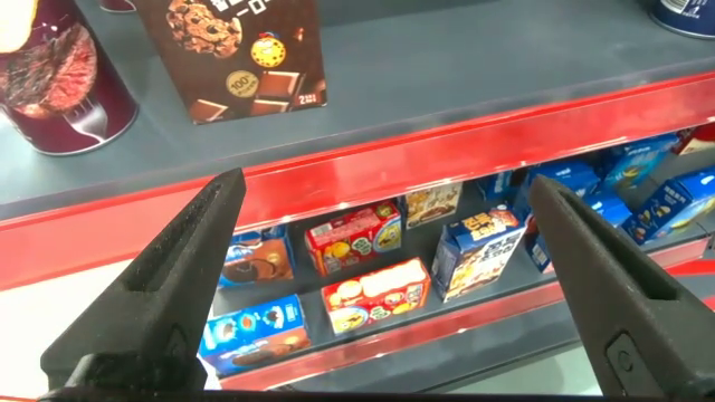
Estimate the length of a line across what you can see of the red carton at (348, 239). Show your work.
True span ≈ 15.7 cm
Endpoints: (311, 254), (400, 220)
Span in pixels = √((400 − 311)² + (254 − 220)²) = 95 px
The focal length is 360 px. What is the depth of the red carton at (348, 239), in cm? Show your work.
Distance from the camera = focal length × true span / span in pixels = 360 × 15.7 / 95 = 59.5 cm
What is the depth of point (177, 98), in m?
0.276
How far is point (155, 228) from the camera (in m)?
0.233
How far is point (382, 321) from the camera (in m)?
0.593
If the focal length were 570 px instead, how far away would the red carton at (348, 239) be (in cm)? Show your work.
Distance from the camera = focal length × true span / span in pixels = 570 × 15.7 / 95 = 94.2 cm
